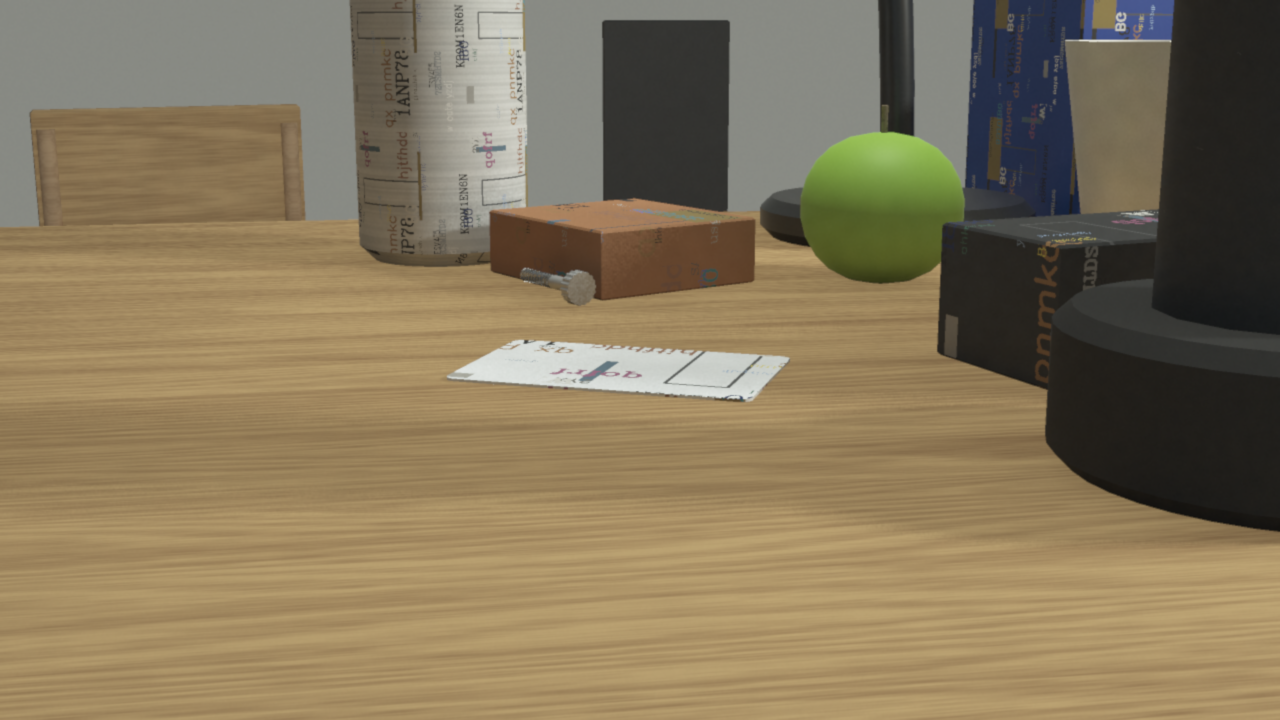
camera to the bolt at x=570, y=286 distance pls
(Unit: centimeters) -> 51.8
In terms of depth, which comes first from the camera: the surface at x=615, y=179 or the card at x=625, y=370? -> card at x=625, y=370
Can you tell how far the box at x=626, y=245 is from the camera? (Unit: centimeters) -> 53.2
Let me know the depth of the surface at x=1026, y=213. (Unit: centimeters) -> 66.3
